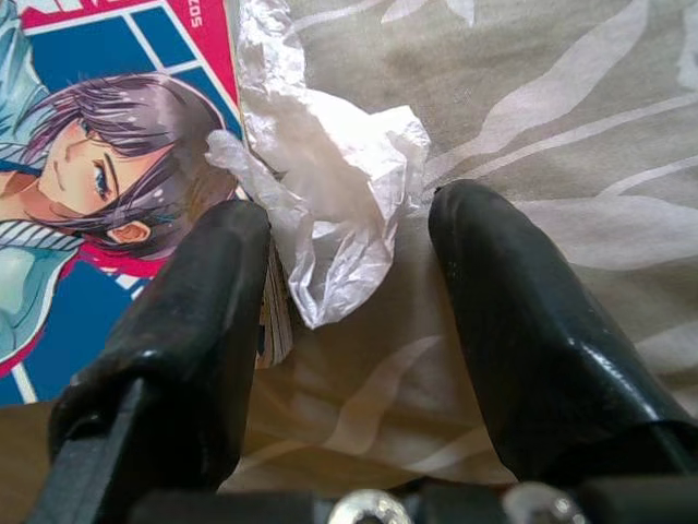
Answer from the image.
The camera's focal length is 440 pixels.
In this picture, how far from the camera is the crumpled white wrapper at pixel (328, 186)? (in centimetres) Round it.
10
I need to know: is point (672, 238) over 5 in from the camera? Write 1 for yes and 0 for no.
0
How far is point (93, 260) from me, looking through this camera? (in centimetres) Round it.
10
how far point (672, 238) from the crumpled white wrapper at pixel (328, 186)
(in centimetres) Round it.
8
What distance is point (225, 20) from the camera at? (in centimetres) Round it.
11
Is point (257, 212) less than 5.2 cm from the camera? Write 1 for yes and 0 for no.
0
